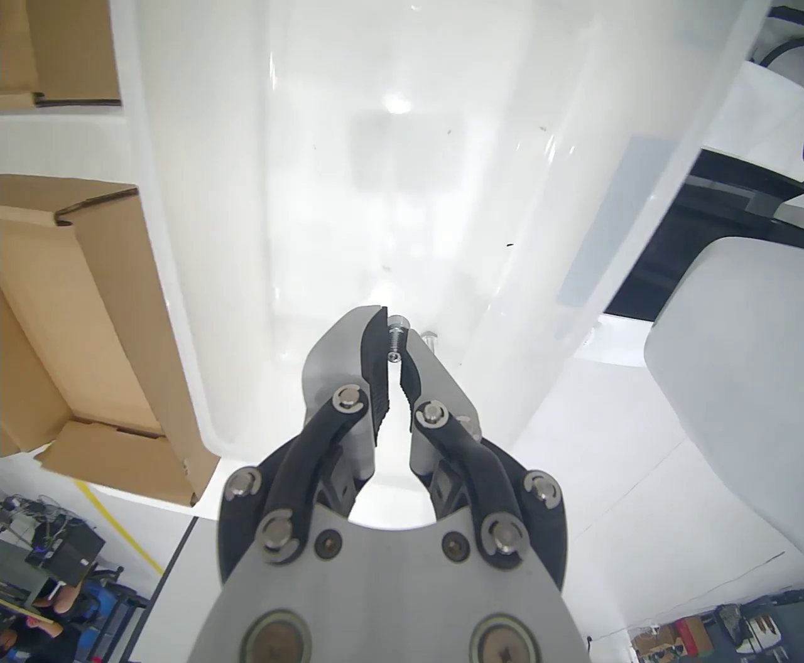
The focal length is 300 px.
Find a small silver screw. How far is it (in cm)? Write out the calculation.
Position in the image: (397, 323)
Endpoints: (398, 315), (398, 361)
Apparent size = 361 - 315 = 46 px
Actual size ≈ 2.2 cm
Depth = focal length · actual size / apparent size = 300 · 2.2 / 46 = 14.3 cm
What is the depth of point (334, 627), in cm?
4.7
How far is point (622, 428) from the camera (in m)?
1.240
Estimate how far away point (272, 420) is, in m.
0.239
